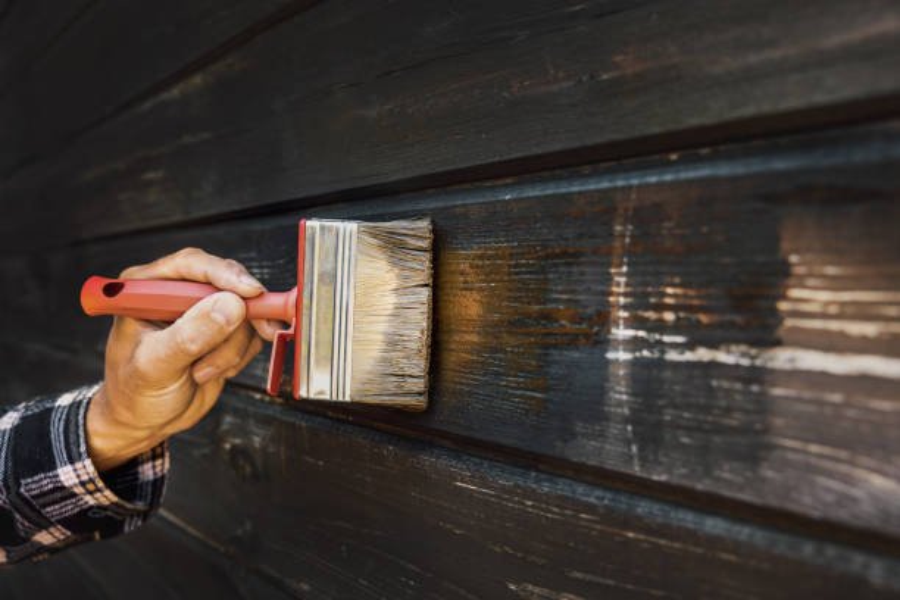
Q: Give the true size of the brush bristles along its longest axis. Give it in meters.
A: 0.105
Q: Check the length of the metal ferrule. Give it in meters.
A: 0.098
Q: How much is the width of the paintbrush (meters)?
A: 0.099
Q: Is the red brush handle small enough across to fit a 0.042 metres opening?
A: yes
